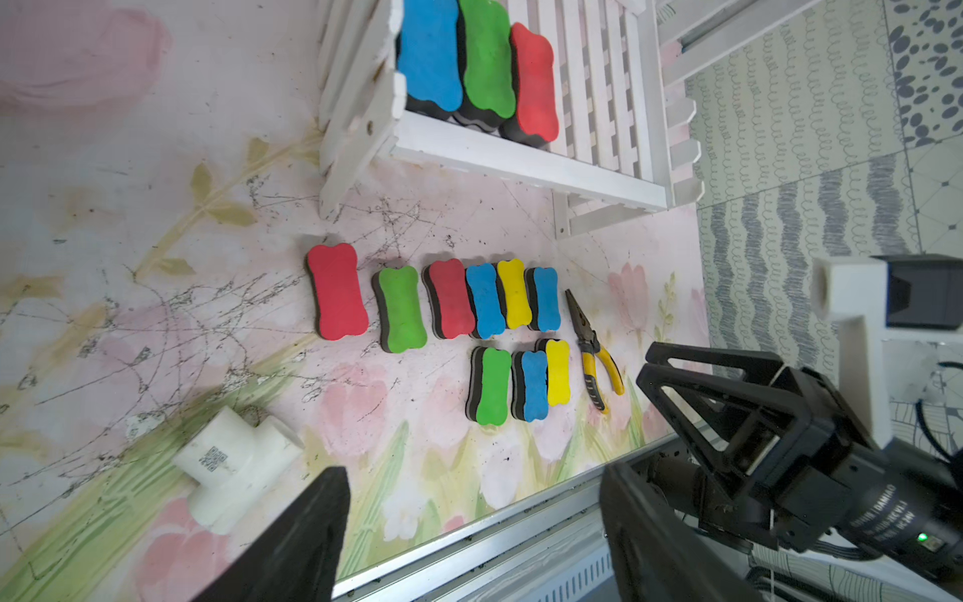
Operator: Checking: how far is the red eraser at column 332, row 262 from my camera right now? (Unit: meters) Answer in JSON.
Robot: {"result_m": 0.268}
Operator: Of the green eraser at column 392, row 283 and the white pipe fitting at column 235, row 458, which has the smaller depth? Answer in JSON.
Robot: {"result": "white pipe fitting"}
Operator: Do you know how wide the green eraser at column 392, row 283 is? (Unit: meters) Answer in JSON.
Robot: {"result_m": 0.035}
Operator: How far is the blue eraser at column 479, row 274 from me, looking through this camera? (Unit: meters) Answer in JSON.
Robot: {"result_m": 0.348}
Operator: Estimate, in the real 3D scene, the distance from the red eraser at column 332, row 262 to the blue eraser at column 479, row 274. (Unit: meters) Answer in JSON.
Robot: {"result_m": 0.142}
